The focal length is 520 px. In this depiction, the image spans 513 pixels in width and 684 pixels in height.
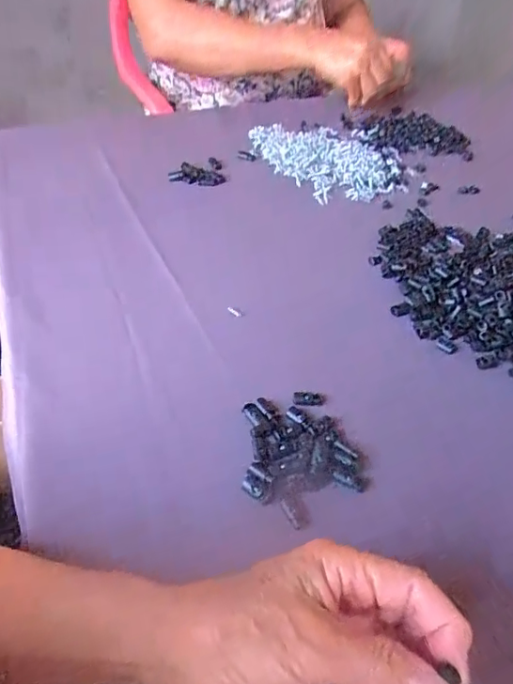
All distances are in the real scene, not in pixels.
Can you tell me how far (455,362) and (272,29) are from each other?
2.594ft

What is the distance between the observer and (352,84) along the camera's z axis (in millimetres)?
774

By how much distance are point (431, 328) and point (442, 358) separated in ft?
0.107

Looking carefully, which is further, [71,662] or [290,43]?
[290,43]

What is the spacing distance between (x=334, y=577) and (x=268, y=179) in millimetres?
526

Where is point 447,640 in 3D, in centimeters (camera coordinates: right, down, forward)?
(8.0, 12.5, 22.1)

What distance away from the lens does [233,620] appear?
219 mm

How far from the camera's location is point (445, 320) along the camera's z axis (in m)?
0.478

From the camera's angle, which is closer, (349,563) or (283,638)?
(283,638)

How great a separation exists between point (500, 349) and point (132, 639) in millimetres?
369

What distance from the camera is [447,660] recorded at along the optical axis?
0.713ft

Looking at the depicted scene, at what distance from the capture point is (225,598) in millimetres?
228

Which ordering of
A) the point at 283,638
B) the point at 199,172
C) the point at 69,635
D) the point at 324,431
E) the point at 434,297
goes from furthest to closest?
the point at 199,172 > the point at 434,297 > the point at 324,431 > the point at 69,635 > the point at 283,638

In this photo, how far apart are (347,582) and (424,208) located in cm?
49.7

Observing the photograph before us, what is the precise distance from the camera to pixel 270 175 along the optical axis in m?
0.667

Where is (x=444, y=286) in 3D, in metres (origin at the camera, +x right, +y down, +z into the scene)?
(0.182, -0.054, 0.508)

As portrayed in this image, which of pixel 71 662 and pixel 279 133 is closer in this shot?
pixel 71 662

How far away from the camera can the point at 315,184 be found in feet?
2.137

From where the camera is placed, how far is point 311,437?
37.5 cm

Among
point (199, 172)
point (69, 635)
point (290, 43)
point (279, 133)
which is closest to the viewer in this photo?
point (69, 635)

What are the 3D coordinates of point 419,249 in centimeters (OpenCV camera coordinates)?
(17.4, -9.9, 56.1)

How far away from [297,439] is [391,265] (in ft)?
0.793

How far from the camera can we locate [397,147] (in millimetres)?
732
